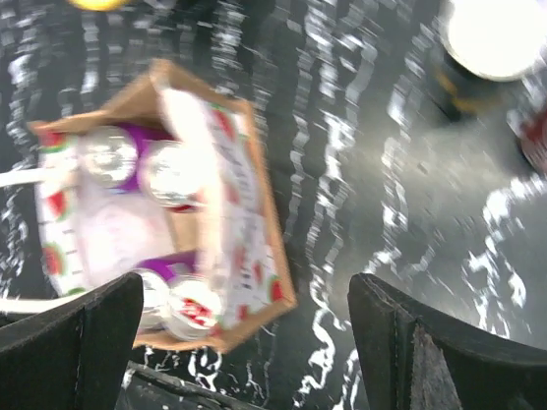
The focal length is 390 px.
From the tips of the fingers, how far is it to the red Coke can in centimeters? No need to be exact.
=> 28
